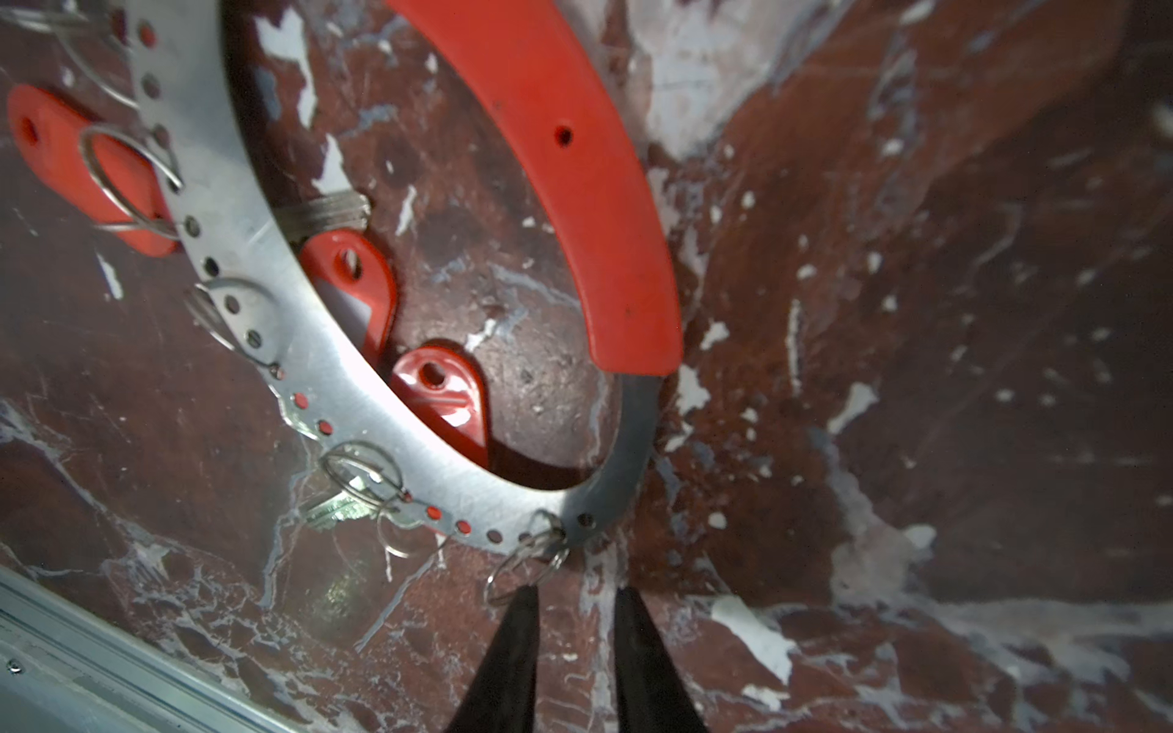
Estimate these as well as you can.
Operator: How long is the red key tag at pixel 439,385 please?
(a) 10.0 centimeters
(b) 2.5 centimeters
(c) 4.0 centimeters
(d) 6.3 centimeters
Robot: (b)
